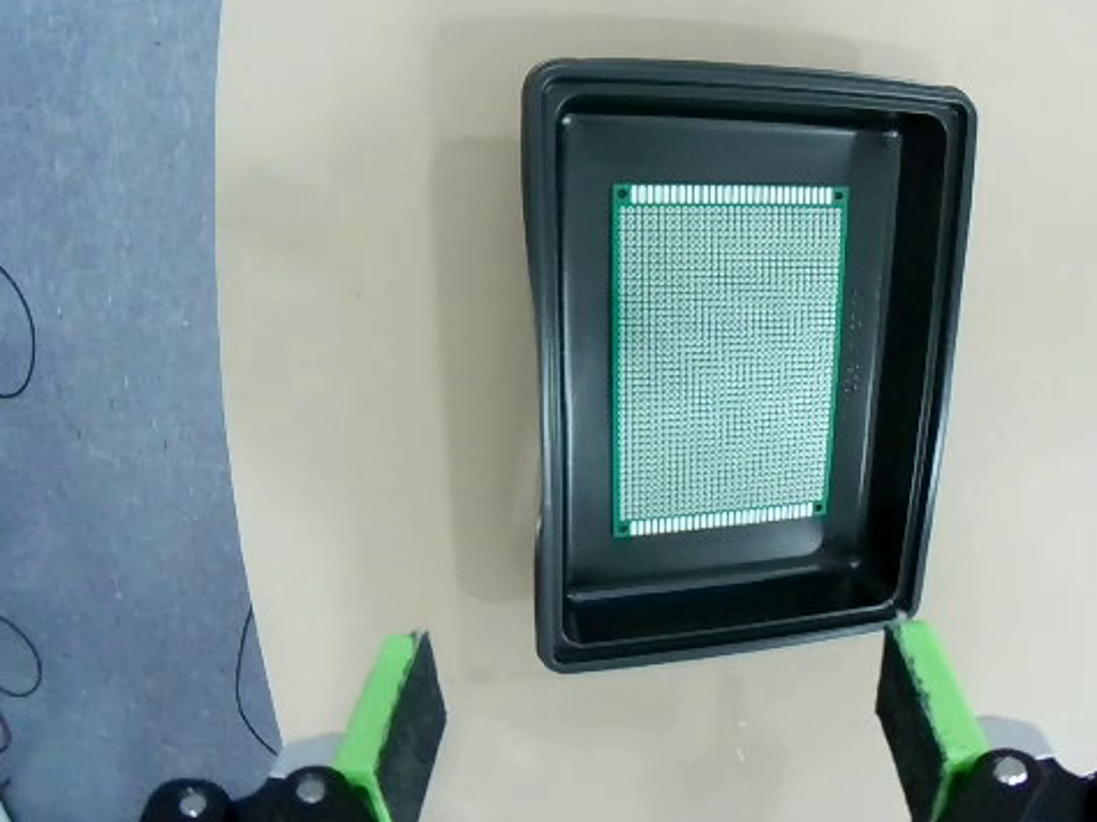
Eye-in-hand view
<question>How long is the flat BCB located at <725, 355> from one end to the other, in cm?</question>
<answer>11.7</answer>
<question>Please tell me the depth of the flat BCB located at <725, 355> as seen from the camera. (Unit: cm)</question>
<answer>27.2</answer>
